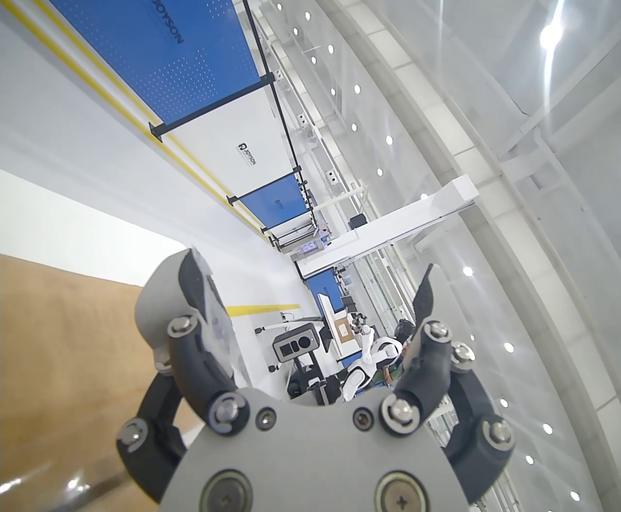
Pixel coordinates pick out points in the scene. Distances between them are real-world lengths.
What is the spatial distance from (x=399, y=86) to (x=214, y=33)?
7.369 m

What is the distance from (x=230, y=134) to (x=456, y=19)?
7.273 m

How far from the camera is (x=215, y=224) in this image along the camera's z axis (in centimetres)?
254.9

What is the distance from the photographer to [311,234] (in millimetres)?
5803

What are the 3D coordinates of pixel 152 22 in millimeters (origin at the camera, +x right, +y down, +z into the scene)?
(-1031, -1473, 1311)

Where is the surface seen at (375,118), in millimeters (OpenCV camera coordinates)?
(2010, -4650, 7645)

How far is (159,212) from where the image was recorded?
162.8 centimetres

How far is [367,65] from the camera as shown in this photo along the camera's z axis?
7.550 m

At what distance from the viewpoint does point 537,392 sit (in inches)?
220.11

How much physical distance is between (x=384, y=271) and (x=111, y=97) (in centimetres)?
758.8

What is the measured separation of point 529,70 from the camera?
181.50 inches

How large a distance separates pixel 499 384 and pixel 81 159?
31.200 ft

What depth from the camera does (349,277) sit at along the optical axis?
7.927m

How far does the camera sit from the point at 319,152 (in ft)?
24.456

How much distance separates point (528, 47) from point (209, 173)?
7.133 meters

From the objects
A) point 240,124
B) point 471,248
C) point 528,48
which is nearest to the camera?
point 240,124

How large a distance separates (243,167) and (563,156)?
6.872m

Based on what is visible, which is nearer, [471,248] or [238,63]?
[238,63]

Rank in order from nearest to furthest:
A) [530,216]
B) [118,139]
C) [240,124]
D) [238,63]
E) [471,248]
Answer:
[118,139] < [238,63] < [240,124] < [530,216] < [471,248]

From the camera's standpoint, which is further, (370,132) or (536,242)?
(370,132)

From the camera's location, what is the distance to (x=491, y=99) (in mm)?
5570

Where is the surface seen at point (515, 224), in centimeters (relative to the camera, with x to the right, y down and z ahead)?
(508.9, -81.5, 568.9)

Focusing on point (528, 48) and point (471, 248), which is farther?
point (471, 248)
